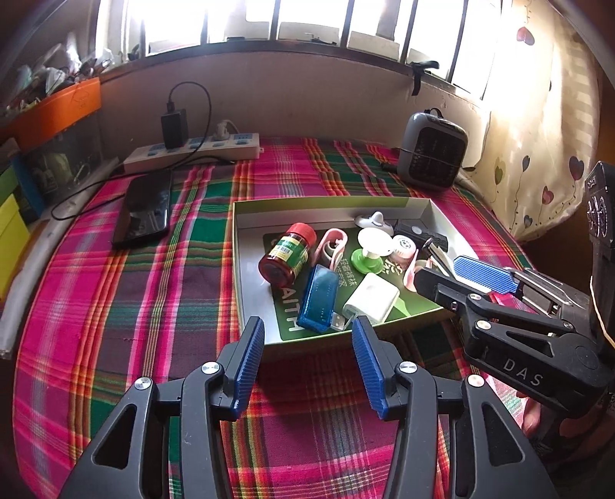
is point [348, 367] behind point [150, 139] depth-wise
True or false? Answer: false
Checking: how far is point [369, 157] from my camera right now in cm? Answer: 42.9 cm
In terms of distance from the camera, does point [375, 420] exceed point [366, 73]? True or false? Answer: false
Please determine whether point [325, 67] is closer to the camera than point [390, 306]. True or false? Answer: false
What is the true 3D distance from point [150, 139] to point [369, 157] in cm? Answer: 46.0 cm
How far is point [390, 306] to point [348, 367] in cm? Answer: 5.7 cm
